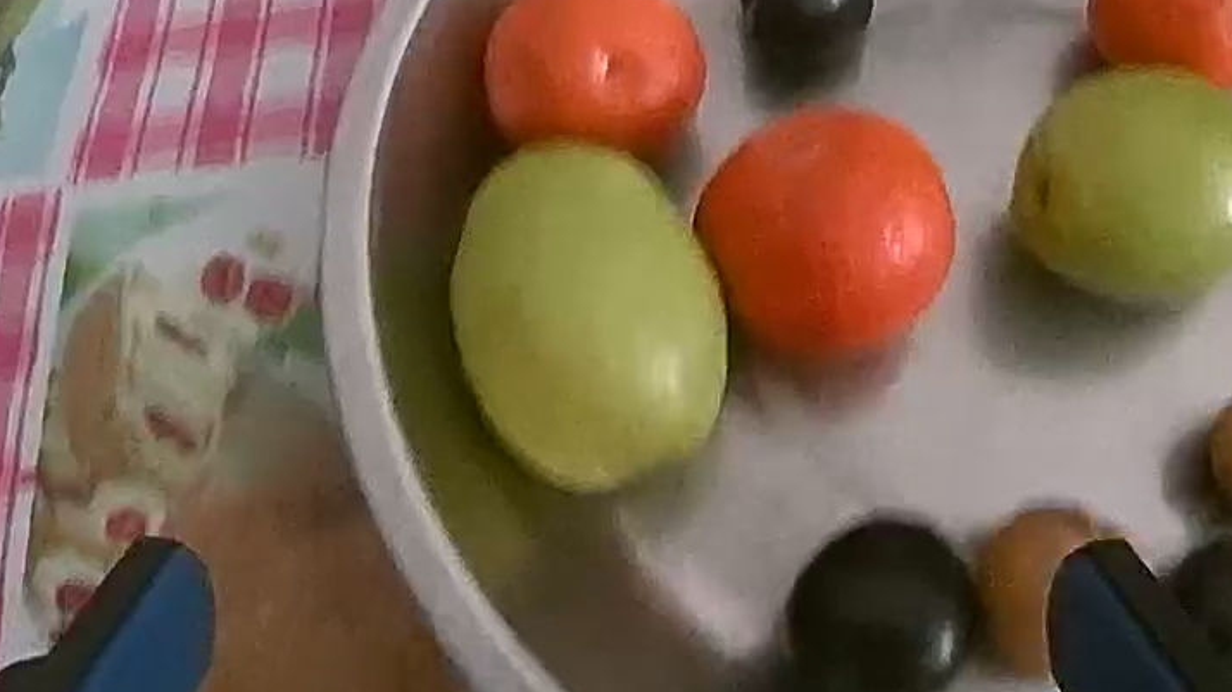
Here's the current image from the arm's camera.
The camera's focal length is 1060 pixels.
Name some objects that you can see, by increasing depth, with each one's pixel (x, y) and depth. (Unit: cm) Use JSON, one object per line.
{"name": "brown round fruit", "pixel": [1017, 565], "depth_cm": 13.8}
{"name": "green fruit", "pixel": [589, 318], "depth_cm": 14.2}

